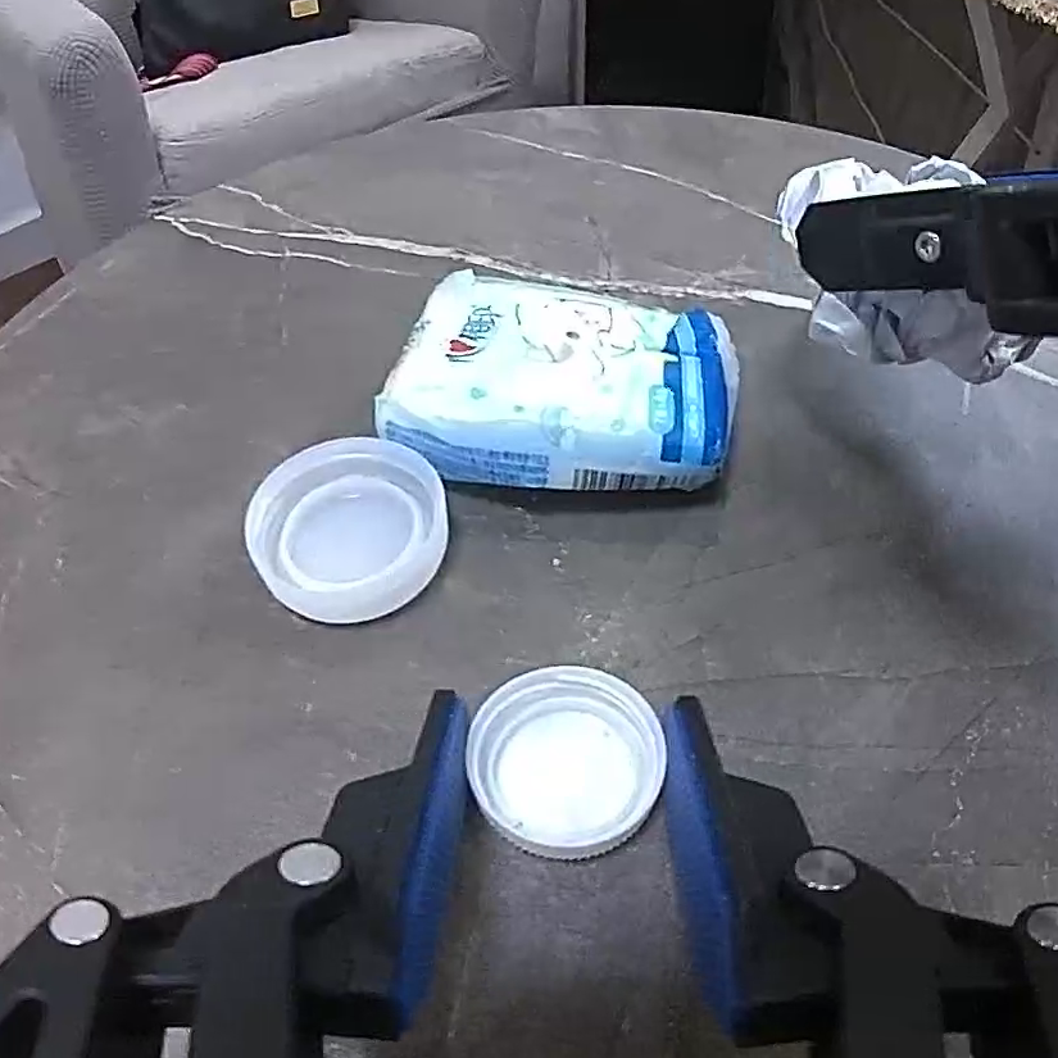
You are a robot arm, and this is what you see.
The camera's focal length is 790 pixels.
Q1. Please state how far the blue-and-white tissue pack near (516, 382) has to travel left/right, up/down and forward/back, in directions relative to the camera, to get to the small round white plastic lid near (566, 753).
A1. Right 0.4 inches, down 2.6 inches, back 1.3 inches

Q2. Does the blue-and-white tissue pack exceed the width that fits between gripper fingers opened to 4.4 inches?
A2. No

